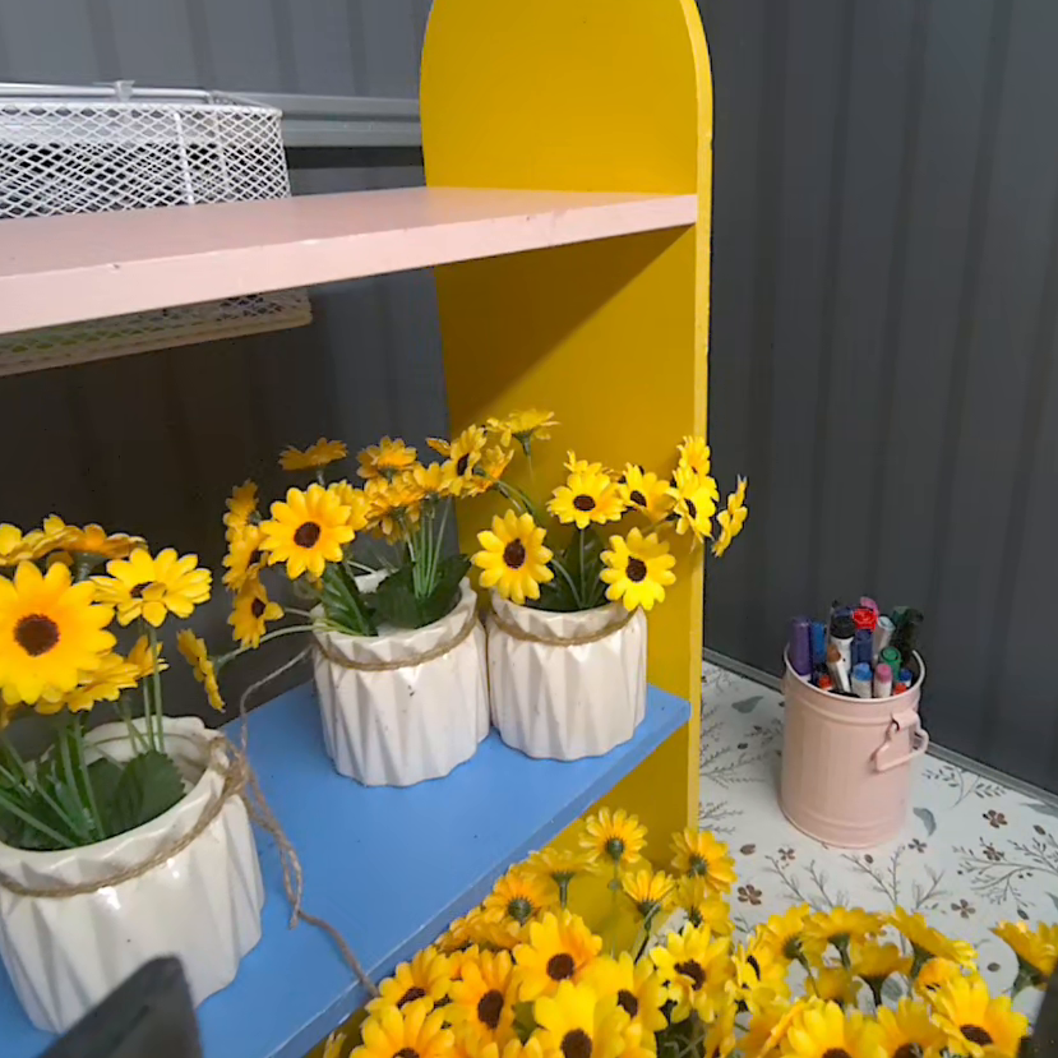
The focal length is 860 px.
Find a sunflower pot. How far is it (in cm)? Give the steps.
Location: (403, 711)
Edges: (319, 708), (486, 672)
Apparent span = √((486 - 319)² + (708 - 672)²) = 171 px
Real span ≈ 8.6 cm
Distance = focal length · real span / apparent span = 860 · 8.6 / 171 = 43.3 cm
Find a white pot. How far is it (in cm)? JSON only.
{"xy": [183, 908], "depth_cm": 31.8}
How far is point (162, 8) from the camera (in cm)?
51.1
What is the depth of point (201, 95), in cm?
51.5
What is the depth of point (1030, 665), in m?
0.691
